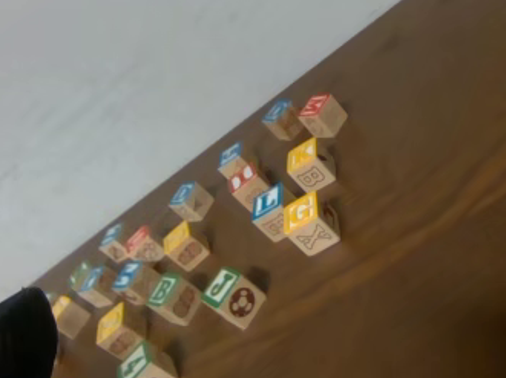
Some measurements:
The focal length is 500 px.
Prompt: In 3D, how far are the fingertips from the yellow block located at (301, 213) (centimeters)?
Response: 26.8

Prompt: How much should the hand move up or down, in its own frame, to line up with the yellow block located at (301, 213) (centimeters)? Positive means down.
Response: 13.0

